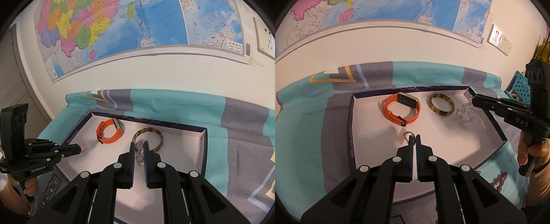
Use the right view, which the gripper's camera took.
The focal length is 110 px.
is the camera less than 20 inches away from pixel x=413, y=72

yes

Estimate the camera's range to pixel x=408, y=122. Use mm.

183 millimetres

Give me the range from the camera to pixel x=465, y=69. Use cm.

33.5 centimetres

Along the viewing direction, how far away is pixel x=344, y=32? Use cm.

14.9 centimetres

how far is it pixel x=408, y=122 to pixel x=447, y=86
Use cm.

13.8 centimetres

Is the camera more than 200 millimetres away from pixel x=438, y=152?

no

